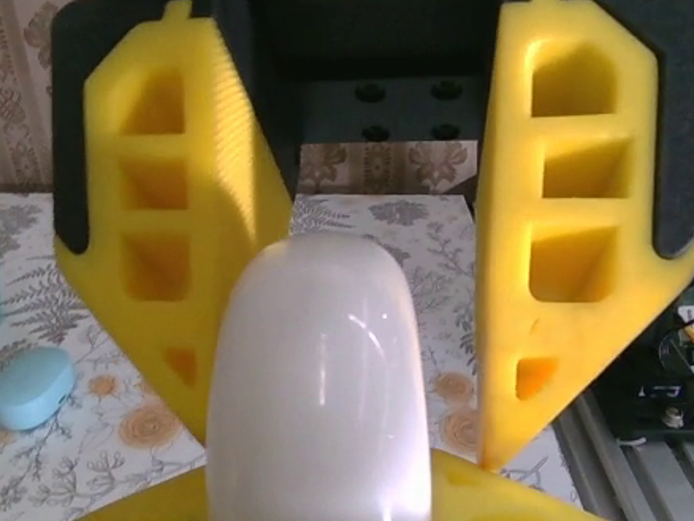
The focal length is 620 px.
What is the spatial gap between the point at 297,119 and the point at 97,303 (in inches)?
2.77

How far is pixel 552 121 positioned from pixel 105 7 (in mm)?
67

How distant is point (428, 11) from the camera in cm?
11.3

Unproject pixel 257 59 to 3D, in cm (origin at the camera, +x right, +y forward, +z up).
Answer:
(-1.7, 11.3, 3.7)

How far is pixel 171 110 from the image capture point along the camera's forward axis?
96 millimetres

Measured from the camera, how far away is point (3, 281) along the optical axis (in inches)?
20.84

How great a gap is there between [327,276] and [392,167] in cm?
67.9

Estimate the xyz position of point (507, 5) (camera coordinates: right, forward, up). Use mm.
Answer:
(21, 82, 34)

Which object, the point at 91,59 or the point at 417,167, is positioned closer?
the point at 91,59

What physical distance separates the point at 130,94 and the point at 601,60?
66mm

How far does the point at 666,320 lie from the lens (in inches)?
17.97

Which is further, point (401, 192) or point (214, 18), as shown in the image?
point (401, 192)

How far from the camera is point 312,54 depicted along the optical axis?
0.410 ft

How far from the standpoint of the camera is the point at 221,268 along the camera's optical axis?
8.9cm

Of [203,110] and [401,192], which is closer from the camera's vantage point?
[203,110]

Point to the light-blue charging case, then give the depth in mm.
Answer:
[30,387], 380 mm

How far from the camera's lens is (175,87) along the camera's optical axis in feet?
0.303

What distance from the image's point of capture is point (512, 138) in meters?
0.080

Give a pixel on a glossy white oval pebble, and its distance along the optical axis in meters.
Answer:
(316, 401), 0.054 meters
